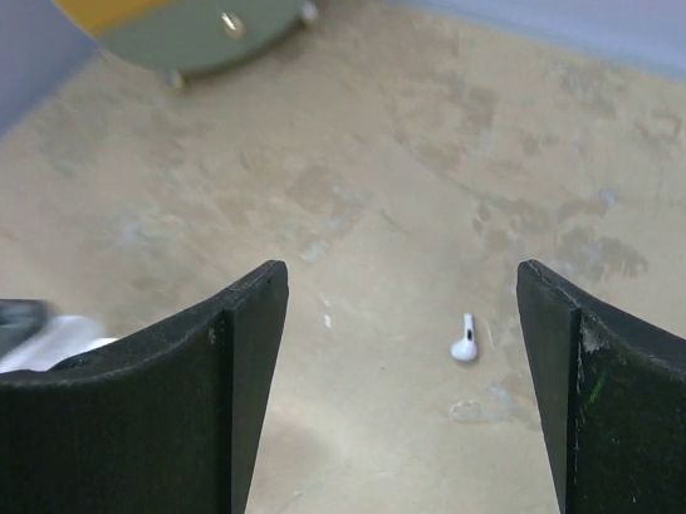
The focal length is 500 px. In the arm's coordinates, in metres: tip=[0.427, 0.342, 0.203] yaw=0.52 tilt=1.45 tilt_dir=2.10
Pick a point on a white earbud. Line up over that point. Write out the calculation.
White earbud: at (465, 349)
Going straight down, the gripper lands at: (445, 404)
Gap right in the image ≈ 0.014 m
Gap up in the image ≈ 0.033 m
Image right, in the arm's axes = (cos(yaw), sin(yaw)) = (cos(0.52), sin(0.52)) = (0.868, 0.497)
Image up, in the arm's axes = (-sin(yaw), cos(yaw)) = (-0.497, 0.868)
Move = gap right * image right + gap up * image up = 0.014 * (0.868, 0.497) + 0.033 * (-0.497, 0.868) = (-0.004, 0.036) m
New position = tip + move = (0.427, 0.342) + (-0.004, 0.036) = (0.423, 0.378) m
Length of the move = sqrt((-0.004)^2 + 0.036^2) = 0.036 m
Already lined up (within 0.02 m)? 0.036 >= 0.02, so no
